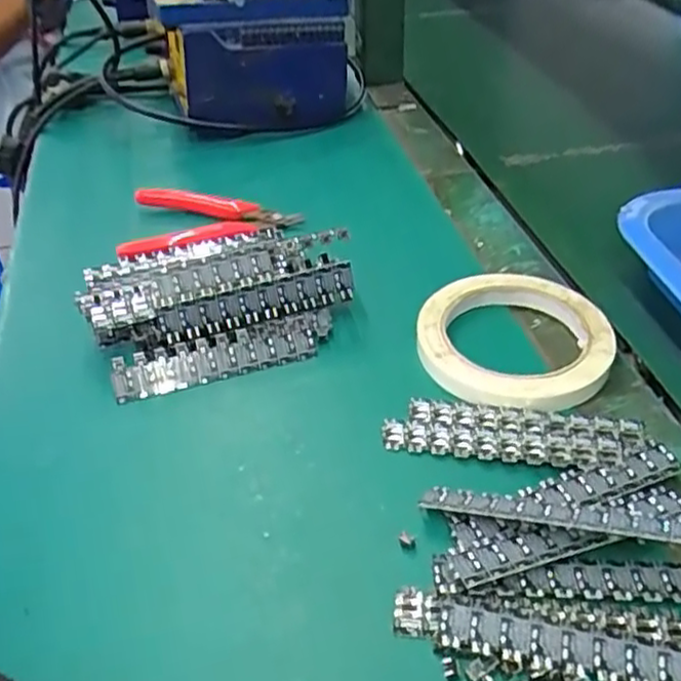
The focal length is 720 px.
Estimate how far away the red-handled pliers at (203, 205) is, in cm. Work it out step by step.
Opposite edges: (115, 252), (302, 216)
Physical size parallel to the image plane ≈ 13.4 cm
Size in pixels = √((302 − 115)² + (252 − 216)²) = 190 px
Depth = focal length × physical size ÷ size in pixels = 720 × 13.4 ÷ 190 = 50.8 cm
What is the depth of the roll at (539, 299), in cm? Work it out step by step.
Opposite edges: (416, 330), (617, 350)
Physical size parallel to the image plane ≈ 11.1 cm
Size in pixels = √((617 − 416)² + (350 − 330)²) = 202 px
Depth = focal length × physical size ÷ size in pixels = 720 × 11.1 ÷ 202 = 39.6 cm
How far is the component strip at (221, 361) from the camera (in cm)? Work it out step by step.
Opposite edges: (111, 381), (330, 329)
Physical size parallel to the image plane ≈ 12.3 cm
Size in pixels = √((330 − 111)² + (381 − 329)²) = 225 px
Depth = focal length × physical size ÷ size in pixels = 720 × 12.3 ÷ 225 = 39.4 cm
